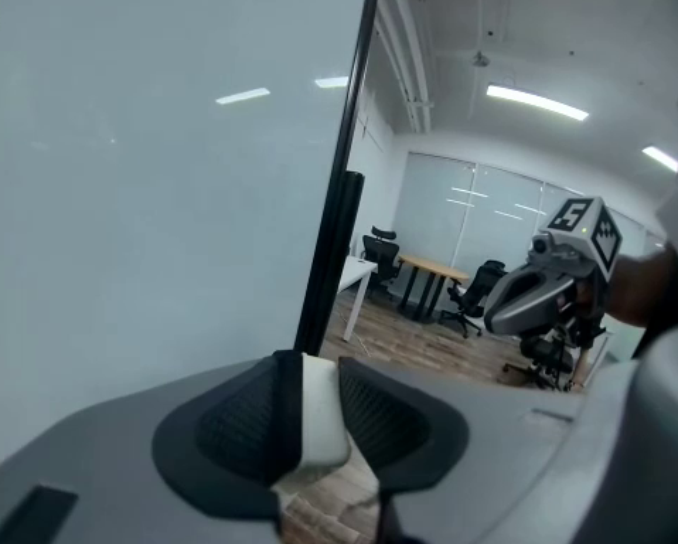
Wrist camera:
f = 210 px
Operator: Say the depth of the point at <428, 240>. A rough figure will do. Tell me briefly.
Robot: Seen from the camera, the point at <428, 240> lies at a depth of 351cm.
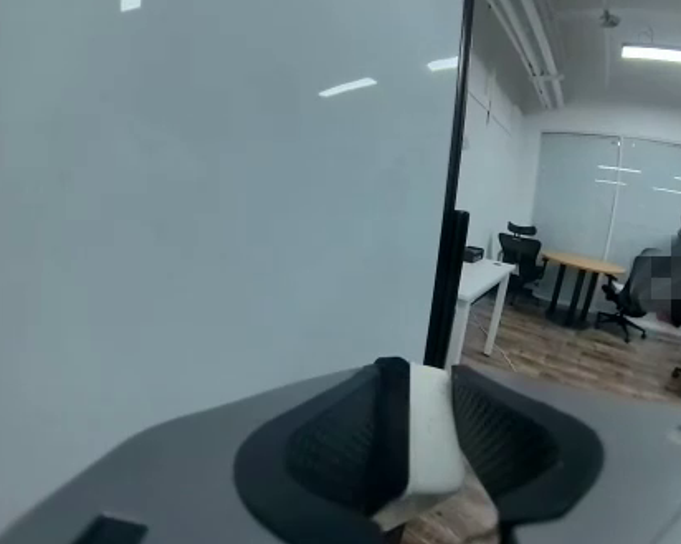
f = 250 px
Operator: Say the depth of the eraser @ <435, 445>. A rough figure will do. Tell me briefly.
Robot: Seen from the camera, the eraser @ <435, 445> lies at a depth of 9cm.
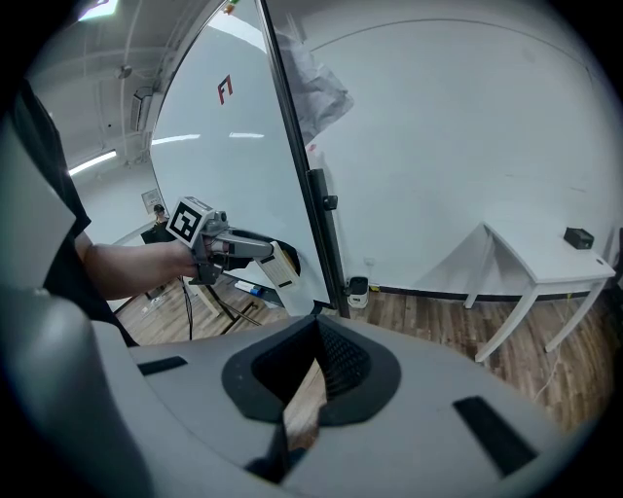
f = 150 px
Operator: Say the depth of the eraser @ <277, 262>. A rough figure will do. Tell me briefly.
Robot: Seen from the camera, the eraser @ <277, 262> lies at a depth of 28cm.
